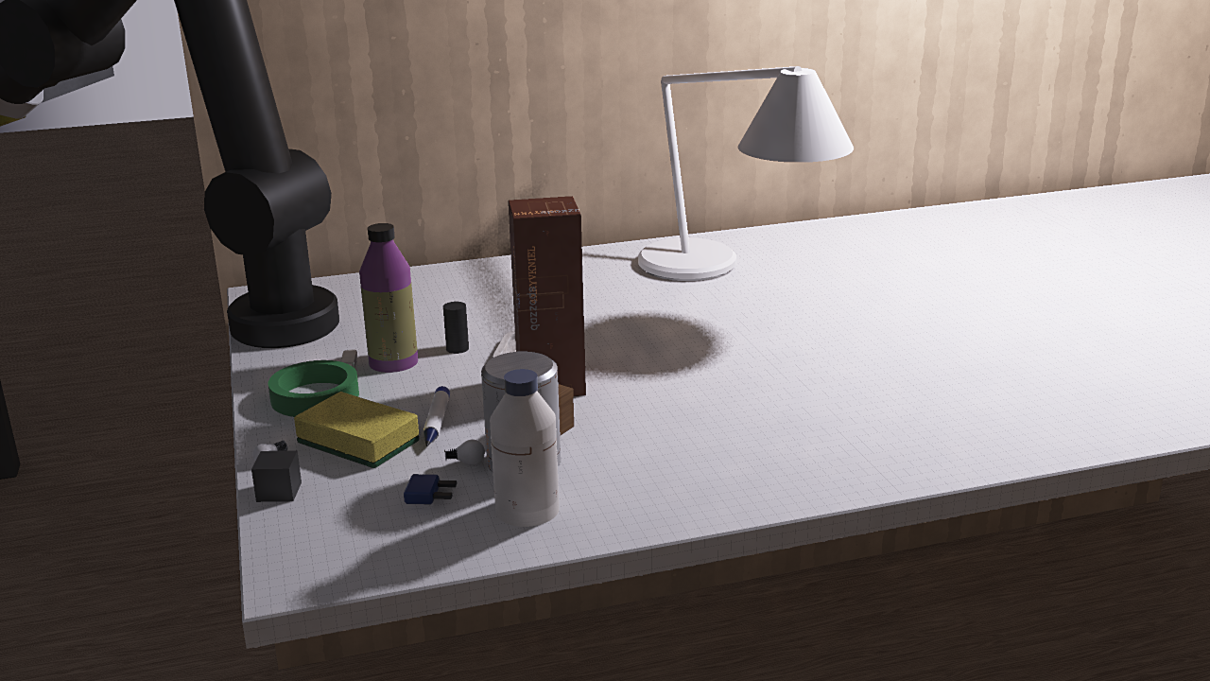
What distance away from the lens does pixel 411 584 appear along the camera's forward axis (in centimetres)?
107.7

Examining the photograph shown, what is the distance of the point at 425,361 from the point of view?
149.4 centimetres

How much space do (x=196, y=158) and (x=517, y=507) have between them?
410.2 centimetres

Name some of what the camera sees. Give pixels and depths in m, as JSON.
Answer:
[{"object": "bottle", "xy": [524, 453], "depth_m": 1.126}, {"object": "bulb", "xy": [467, 452], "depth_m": 1.250}]

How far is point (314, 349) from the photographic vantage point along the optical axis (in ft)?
5.030

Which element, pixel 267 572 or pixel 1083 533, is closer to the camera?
pixel 267 572

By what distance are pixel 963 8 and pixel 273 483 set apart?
1293 millimetres

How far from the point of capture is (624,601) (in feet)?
7.107

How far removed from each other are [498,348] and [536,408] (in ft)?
1.258

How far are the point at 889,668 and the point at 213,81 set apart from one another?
133.9 cm

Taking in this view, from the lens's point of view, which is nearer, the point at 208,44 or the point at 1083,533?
the point at 208,44

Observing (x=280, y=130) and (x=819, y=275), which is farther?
(x=819, y=275)

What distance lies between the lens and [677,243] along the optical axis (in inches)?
71.14

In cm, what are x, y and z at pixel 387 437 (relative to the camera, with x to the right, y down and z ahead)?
(-22.0, 9.8, 126.6)

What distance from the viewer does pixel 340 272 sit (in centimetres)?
179.6

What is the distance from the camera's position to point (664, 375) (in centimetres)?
144.6

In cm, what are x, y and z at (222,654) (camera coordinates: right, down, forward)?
(-62.8, 51.6, 206.0)

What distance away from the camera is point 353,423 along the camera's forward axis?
128.6 cm
